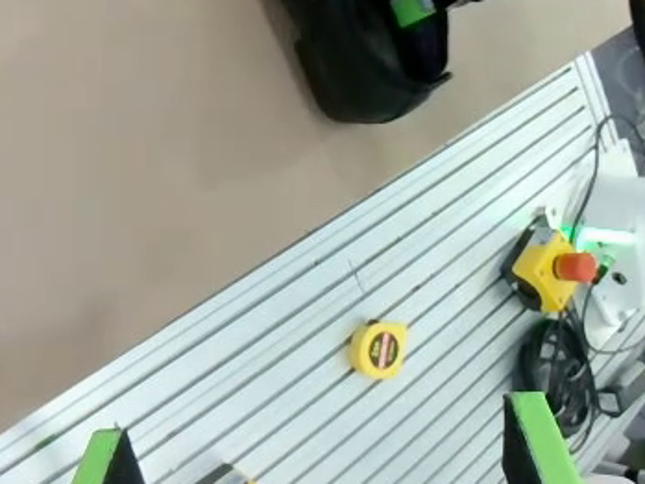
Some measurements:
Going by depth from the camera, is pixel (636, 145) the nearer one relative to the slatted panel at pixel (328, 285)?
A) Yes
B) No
B) No
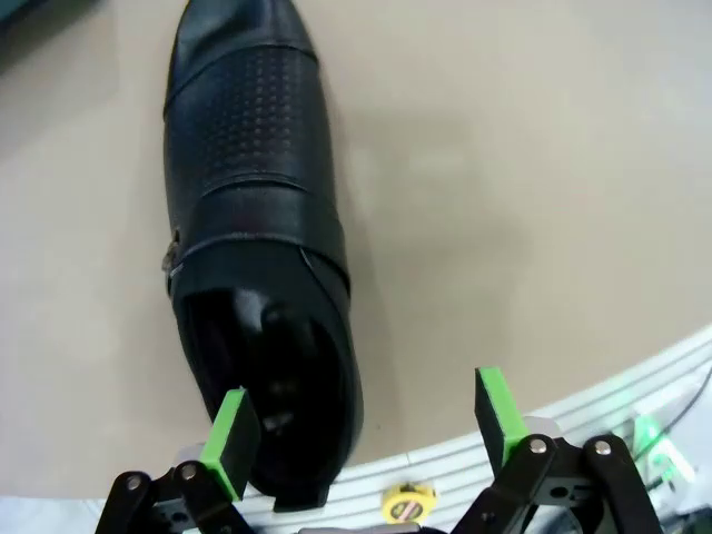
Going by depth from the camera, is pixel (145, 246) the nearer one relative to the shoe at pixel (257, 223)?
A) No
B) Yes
A) No
